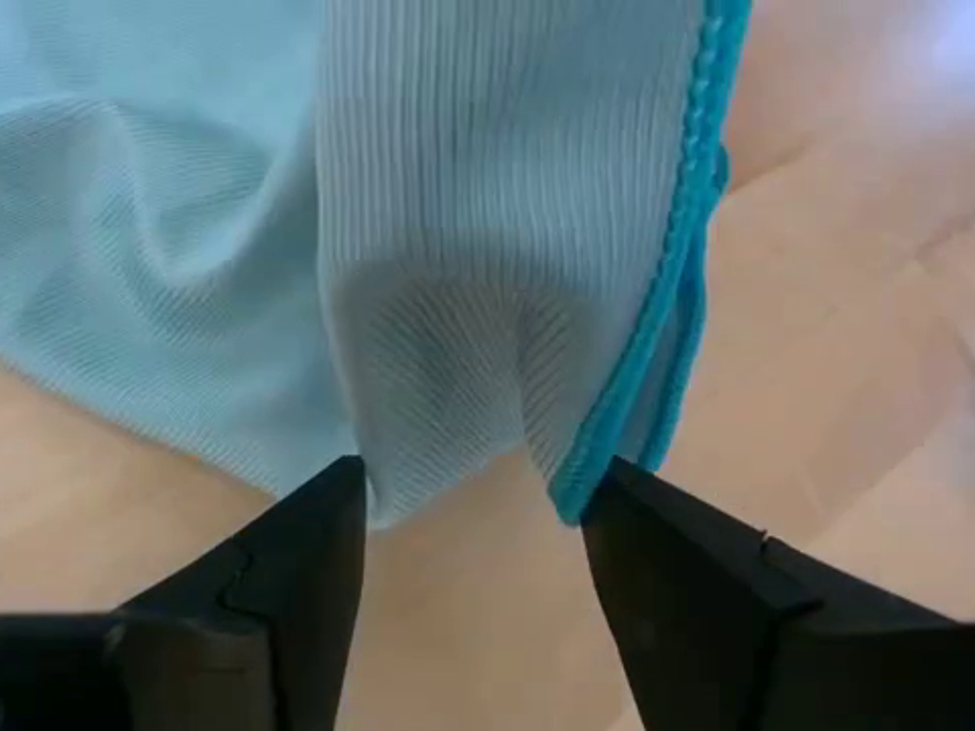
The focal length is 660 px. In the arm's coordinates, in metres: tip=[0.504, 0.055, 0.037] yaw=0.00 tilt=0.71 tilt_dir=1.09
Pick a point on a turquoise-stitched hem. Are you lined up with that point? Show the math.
Turquoise-stitched hem: pixel (703, 165)
Where the gripper would land if lowered vertically: (436, 491)
Offset right in the picture ≈ 0.008 m
Offset up in the picture ≈ 0.033 m
Picture right, in the arm's axes = (cos(yaw), sin(yaw)) = (cos(0.00), sin(0.00)) = (1.000, 0.000)
Picture up, in the arm's axes = (-sin(yaw), cos(yaw)) = (0.000, 1.000)
Move = offset right × picture right + offset up × picture up = 0.008 × (1.000, 0.000) + 0.033 × (0.000, 1.000) = (0.008, 0.033) m
Target = tip + move = (0.504, 0.055) + (0.008, 0.033) = (0.512, 0.088) m
Length of the move = √(0.008² + 0.033²) = 0.034 m
Lined up (within 0.02 m)? 0.034 ≥ 0.02, so no
